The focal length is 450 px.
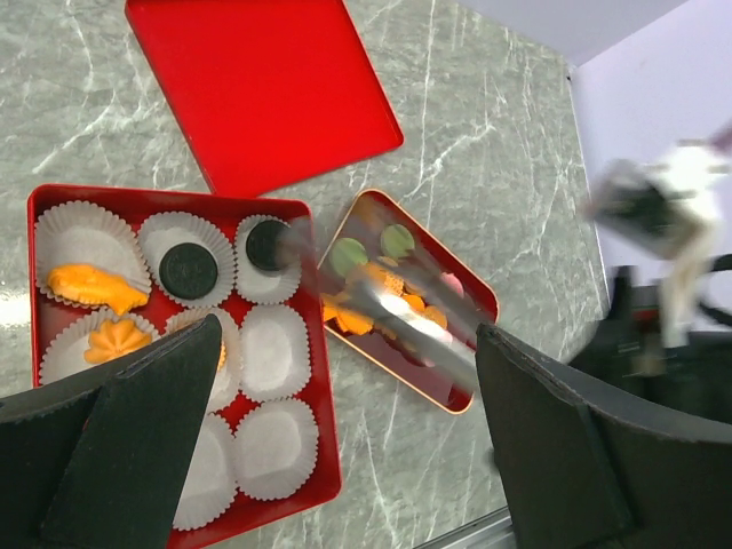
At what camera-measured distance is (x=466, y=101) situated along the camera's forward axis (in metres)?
0.635

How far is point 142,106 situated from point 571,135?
0.701 m

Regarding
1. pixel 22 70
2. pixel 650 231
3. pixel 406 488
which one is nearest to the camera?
pixel 650 231

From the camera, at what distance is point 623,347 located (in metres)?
0.176

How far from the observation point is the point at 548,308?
2.160 feet

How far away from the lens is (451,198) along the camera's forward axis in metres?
0.581

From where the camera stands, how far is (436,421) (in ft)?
1.646

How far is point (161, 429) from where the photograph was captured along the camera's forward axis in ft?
0.356

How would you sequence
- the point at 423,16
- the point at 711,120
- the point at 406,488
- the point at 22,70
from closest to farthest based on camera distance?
the point at 22,70 < the point at 406,488 < the point at 423,16 < the point at 711,120

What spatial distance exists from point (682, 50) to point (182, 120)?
79.0 cm

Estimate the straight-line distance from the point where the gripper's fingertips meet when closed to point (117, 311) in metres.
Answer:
0.241

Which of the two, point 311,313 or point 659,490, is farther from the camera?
point 311,313

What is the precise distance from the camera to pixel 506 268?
618 millimetres

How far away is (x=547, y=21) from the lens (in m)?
0.735

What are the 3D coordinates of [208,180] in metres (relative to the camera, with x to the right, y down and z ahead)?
(-0.140, -0.087, 0.400)

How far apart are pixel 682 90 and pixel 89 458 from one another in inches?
36.38

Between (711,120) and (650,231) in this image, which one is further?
(711,120)

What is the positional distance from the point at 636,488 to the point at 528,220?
0.654m

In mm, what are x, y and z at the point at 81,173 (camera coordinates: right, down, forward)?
(-222, -82, 348)

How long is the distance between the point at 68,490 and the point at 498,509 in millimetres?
558

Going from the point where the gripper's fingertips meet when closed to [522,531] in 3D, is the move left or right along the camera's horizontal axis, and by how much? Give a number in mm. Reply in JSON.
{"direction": "right", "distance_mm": 43}

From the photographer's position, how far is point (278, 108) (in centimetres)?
46.0

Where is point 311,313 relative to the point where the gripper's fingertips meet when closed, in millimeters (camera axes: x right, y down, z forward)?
(-41, 15, 247)

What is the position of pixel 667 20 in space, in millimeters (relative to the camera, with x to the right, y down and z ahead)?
(508, -431, 742)

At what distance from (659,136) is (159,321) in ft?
2.701

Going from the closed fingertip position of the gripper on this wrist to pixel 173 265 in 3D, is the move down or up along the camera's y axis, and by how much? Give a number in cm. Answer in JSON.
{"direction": "up", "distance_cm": 2.7}
